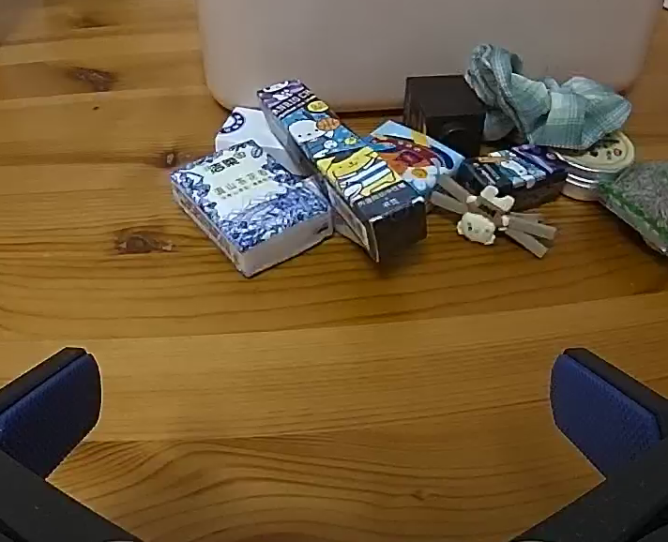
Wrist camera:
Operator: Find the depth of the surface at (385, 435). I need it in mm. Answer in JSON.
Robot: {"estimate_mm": 245}
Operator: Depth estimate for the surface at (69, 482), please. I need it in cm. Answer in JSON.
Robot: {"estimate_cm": 22.5}
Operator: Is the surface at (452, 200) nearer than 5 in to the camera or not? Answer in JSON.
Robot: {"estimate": false}
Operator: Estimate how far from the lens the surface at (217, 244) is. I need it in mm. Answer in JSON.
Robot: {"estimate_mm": 301}
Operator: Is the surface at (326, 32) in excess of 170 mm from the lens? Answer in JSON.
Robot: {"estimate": true}
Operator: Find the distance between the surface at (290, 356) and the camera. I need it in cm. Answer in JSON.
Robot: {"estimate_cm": 26.9}
